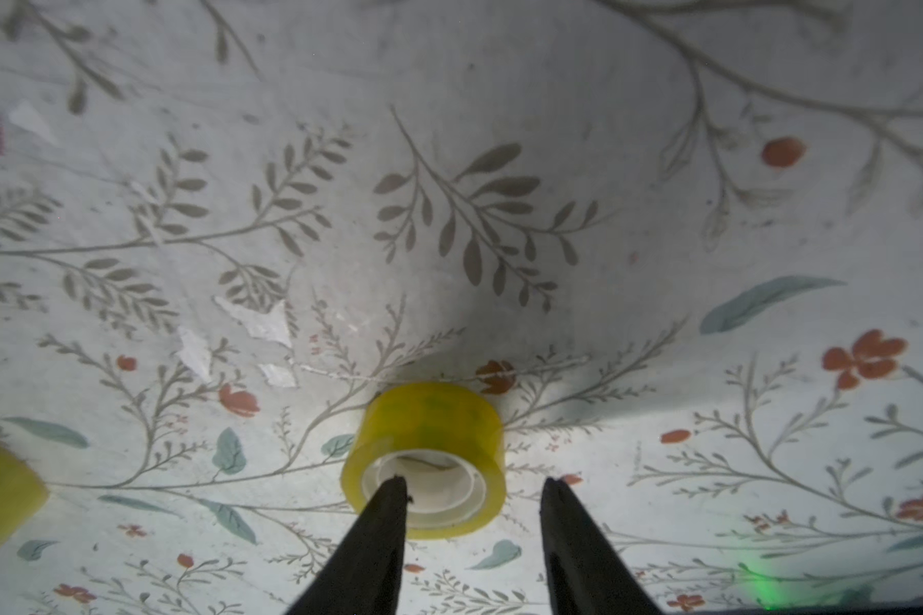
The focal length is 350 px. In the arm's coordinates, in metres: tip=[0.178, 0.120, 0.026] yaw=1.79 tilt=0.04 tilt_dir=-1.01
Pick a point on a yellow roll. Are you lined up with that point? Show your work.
Yellow roll: at (428, 438)
Going straight down, the gripper lands at: (482, 482)
Offset right in the image ≈ -0.014 m
Offset up in the image ≈ 0.015 m
Image right, in the arm's axes = (cos(yaw), sin(yaw)) = (cos(1.79), sin(1.79)) = (-0.217, 0.976)
Image up, in the arm's axes = (-sin(yaw), cos(yaw)) = (-0.976, -0.217)
Move = offset right × image right + offset up × image up = -0.014 × (-0.217, 0.976) + 0.015 × (-0.976, -0.217) = (-0.012, -0.017) m
Goal = tip + move = (0.178, 0.120) + (-0.012, -0.017) = (0.166, 0.103) m
Length of the move = √((-0.012)² + (-0.017)²) = 0.021 m
Lined up (within 0.02 m)? 0.021 ≥ 0.02, so no
